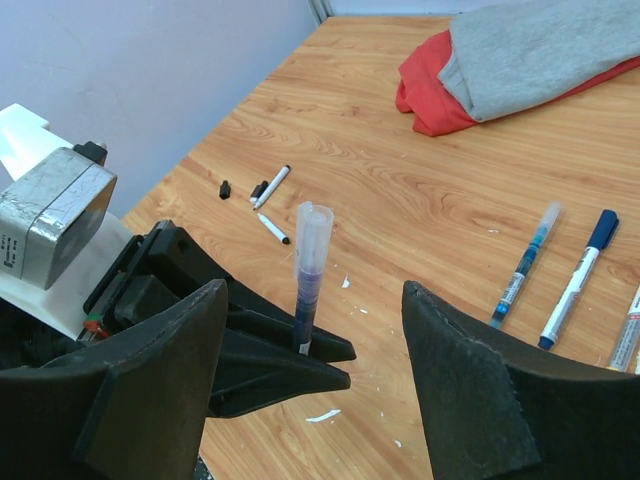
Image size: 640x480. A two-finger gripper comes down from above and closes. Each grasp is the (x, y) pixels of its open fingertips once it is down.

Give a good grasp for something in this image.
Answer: [[510, 256], [547, 267]]

